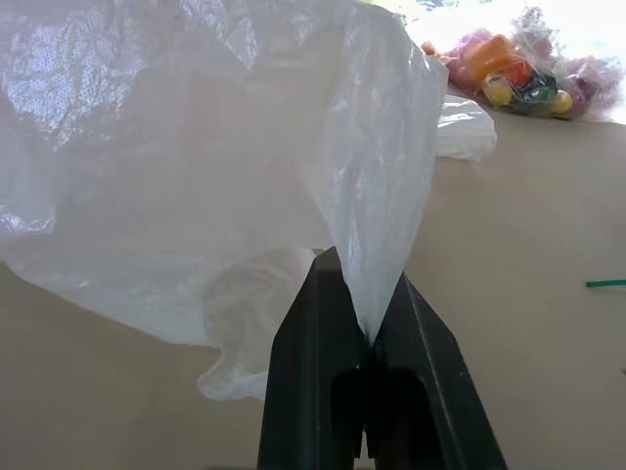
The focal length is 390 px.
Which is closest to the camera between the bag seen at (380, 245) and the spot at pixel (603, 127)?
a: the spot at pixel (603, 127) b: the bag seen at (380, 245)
b
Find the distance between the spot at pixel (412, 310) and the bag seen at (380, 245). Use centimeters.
1.3 centimetres
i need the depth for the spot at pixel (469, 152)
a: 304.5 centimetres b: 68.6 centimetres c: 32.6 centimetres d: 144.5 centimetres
c
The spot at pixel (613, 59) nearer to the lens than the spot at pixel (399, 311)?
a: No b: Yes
a
